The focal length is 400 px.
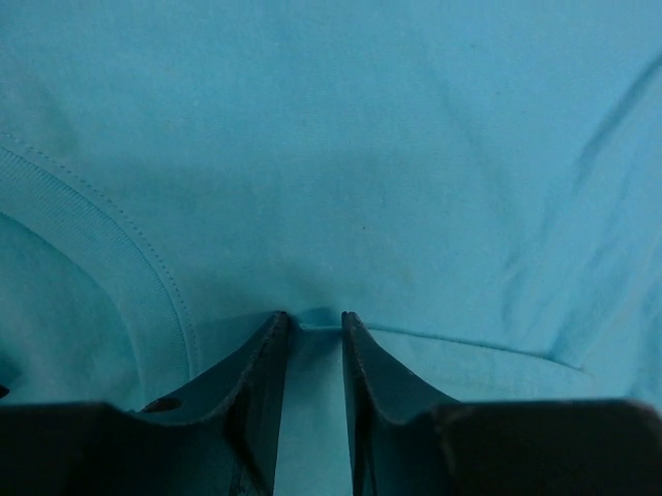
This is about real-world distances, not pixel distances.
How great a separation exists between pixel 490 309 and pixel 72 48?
18.7 cm

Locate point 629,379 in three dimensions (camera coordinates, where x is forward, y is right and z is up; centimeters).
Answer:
(22.9, 16.8, -7.4)

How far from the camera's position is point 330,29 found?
0.473 feet

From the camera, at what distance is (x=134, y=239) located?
13.0cm

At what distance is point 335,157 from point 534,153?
98mm

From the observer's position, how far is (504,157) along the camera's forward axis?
179 millimetres

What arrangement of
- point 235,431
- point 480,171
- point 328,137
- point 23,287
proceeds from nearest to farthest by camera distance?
1. point 235,431
2. point 23,287
3. point 328,137
4. point 480,171

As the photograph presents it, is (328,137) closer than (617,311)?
Yes

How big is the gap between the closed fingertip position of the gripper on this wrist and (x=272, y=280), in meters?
0.021

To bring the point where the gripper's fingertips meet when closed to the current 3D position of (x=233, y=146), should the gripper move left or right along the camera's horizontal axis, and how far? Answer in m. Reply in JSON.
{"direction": "left", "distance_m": 0.028}

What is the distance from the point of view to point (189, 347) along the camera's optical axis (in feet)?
0.463

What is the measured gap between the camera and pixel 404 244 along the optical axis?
167 mm

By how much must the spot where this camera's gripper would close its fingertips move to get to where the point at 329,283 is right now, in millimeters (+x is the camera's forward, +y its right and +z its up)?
(9, 5, 12)

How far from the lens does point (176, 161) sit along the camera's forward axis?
132 mm

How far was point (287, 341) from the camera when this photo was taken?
140mm

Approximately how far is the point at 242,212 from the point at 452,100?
97 mm

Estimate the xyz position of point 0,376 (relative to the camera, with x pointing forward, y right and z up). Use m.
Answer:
(0.122, -0.103, -0.038)

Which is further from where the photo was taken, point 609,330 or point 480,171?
point 609,330

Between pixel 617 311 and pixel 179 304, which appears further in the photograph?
pixel 617 311

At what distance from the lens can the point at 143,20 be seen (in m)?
0.123

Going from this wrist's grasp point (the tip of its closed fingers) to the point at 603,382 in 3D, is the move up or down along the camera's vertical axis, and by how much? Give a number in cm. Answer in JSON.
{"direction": "down", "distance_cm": 4.9}

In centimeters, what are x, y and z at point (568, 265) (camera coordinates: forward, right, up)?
(20.1, 11.6, -0.7)

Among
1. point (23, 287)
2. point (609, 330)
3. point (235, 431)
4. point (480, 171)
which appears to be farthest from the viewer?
point (609, 330)

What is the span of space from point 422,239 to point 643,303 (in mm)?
152

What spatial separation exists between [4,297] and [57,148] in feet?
0.155

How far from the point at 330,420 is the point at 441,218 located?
3.76 inches

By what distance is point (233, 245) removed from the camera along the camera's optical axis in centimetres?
14.2
